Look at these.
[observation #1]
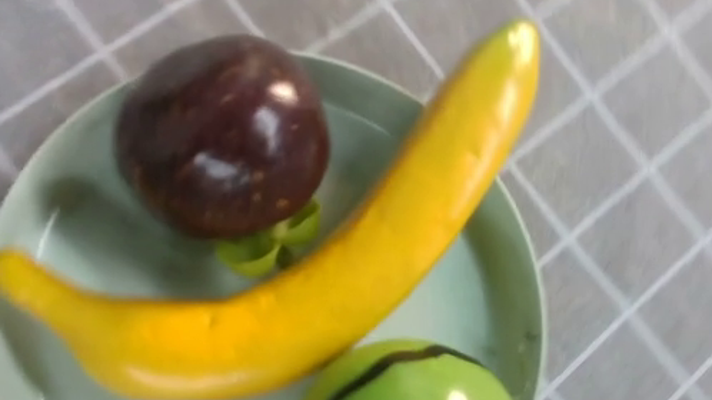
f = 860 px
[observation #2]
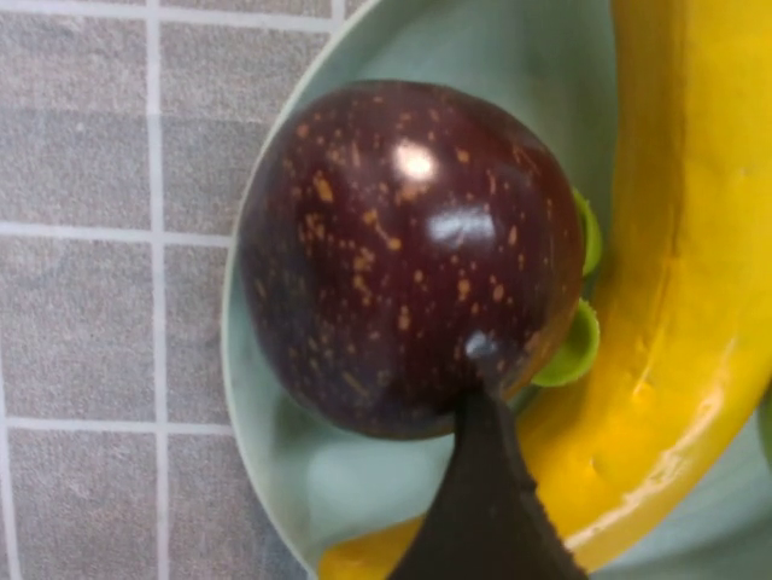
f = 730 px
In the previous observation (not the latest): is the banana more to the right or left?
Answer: Left
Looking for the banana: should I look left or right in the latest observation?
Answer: Right
